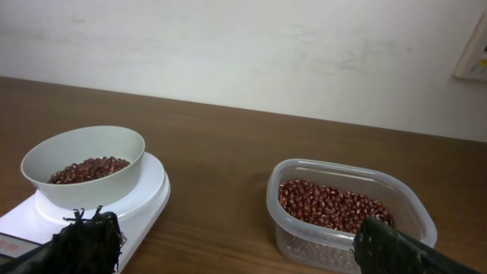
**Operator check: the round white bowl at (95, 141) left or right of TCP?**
left

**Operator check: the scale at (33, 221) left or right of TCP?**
left

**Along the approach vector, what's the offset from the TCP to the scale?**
0.128 m

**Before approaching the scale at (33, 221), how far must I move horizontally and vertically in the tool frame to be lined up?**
0.225 m to the left, then 0.121 m down

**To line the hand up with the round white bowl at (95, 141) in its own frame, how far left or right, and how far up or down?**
0.195 m to the left, then 0.071 m down

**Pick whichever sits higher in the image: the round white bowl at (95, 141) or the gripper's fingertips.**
the round white bowl at (95, 141)

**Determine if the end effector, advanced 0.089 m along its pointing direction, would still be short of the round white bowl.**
yes

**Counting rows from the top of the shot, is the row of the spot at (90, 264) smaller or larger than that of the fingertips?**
larger

